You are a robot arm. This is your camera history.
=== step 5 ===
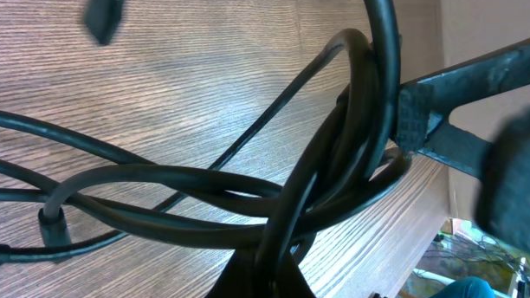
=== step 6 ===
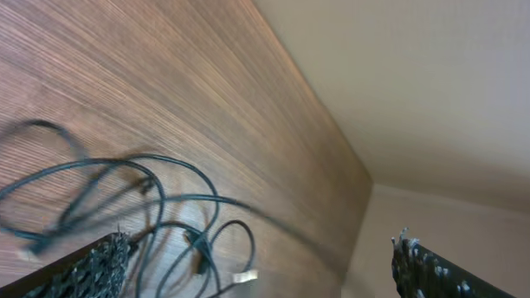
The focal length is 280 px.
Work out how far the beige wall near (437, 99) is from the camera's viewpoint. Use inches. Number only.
19.8
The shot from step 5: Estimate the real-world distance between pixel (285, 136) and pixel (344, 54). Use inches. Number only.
5.9
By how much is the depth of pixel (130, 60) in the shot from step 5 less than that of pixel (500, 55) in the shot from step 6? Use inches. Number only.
7.2
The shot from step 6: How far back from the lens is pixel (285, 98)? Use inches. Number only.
21.8
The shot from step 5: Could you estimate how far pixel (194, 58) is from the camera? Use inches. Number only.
8.9
